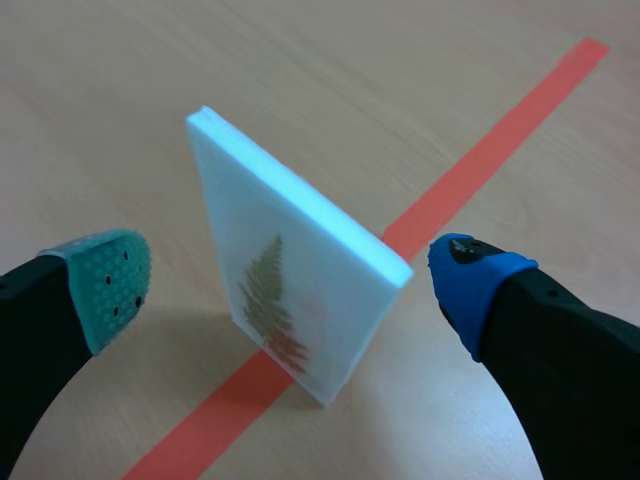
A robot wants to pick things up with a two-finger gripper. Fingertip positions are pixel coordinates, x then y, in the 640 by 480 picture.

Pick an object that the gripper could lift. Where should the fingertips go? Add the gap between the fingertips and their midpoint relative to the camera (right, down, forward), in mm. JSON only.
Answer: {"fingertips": [[208, 310], [348, 194]], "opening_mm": 50, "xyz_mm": [-11, 2, 104]}

